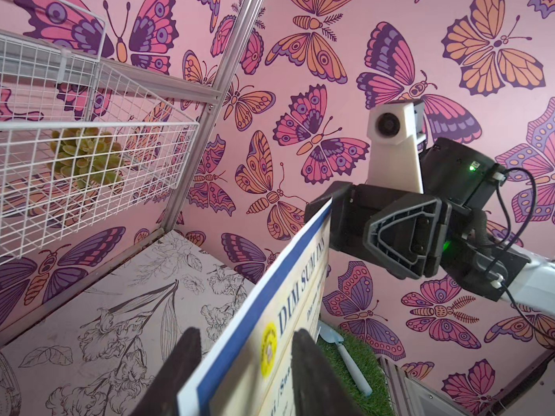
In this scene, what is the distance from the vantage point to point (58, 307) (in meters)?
0.460

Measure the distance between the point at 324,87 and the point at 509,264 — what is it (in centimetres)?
48.4

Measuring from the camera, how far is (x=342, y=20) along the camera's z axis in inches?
23.81

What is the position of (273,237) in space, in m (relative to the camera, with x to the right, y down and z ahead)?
(-0.018, 0.076, 0.767)

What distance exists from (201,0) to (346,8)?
32.8 centimetres

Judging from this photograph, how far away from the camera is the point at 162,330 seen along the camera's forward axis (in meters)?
0.519

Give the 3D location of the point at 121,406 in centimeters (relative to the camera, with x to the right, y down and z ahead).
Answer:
(-23.5, 27.8, 38.9)

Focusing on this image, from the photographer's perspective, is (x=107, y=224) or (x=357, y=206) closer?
(x=357, y=206)

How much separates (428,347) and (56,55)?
3.099ft

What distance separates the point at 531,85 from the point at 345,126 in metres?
0.359

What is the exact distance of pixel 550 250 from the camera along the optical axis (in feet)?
2.165

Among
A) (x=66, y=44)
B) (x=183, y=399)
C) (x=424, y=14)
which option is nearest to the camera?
(x=183, y=399)

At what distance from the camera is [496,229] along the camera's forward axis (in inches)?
26.16

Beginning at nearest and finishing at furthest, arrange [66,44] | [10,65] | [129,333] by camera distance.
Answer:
1. [10,65]
2. [66,44]
3. [129,333]

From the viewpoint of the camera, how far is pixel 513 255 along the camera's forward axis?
1.056 ft

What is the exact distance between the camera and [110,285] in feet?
1.757

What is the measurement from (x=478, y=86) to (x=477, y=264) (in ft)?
1.518

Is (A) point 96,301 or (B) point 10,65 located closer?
(B) point 10,65

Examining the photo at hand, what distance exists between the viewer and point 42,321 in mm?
415

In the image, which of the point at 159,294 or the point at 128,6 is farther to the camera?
the point at 159,294

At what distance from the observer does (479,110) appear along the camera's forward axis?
0.610 metres

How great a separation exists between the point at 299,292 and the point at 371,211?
0.156 metres

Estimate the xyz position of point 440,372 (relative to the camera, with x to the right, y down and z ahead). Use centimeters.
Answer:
(42.2, 40.3, 77.7)
